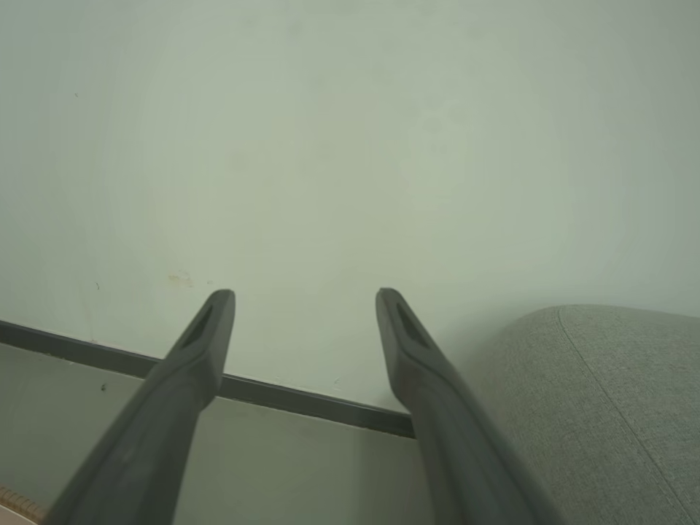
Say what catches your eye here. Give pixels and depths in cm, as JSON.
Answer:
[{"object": "light-grey seat", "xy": [639, 408], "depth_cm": 23.2}, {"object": "dark skirting strip", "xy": [289, 401], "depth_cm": 52.2}]

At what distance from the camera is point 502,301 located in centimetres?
41.7

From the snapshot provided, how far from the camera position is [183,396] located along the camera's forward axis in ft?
0.245

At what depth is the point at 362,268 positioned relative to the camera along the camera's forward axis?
0.415 meters

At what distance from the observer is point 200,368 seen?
8.2 cm

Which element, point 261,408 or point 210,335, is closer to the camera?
point 210,335

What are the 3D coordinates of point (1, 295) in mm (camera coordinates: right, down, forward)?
(-535, 48, 487)

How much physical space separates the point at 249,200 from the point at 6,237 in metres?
0.361

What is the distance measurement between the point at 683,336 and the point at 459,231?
203mm

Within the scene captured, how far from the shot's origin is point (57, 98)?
35.6 centimetres

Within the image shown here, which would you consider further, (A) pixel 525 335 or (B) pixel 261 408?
(B) pixel 261 408

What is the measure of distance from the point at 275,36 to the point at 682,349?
0.417 meters

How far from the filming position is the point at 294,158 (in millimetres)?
366

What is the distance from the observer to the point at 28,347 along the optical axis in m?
0.519

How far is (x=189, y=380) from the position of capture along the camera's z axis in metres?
0.078

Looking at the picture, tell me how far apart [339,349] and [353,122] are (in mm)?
281

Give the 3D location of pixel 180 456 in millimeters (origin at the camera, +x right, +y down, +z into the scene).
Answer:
(-36, 42, 70)

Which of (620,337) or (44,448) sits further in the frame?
(44,448)
